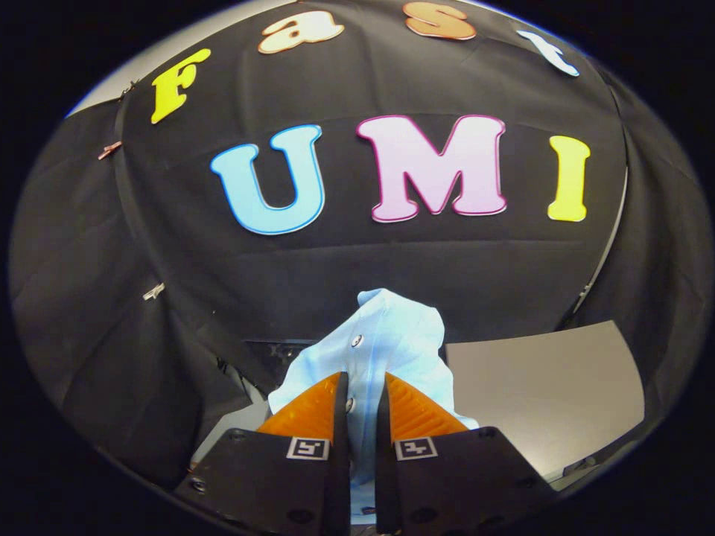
Query: Say which is more distant from the camera: the point at <481, 314> or the point at <328, 232>.
Result: The point at <481, 314>
Query: Say which is more distant from the camera: the point at <542, 135> or the point at <200, 240>.
Result: The point at <200, 240>
Query: Say which is more distant from the camera: the point at <315, 121> or the point at <231, 243>.
Result: The point at <231, 243>
Query: Please tell me the depth of the point at <418, 188> as seen from the camera. (Unit: centimeters)
Result: 56.4 centimeters
Query: How far is the point at <328, 232> located from the point at <542, 135>, in centimeters?
Result: 68.3 centimeters
Query: How much distance lies between the point at <315, 121> and the point at <200, 240>, point to point, in centimeters?
Result: 56.6 centimeters
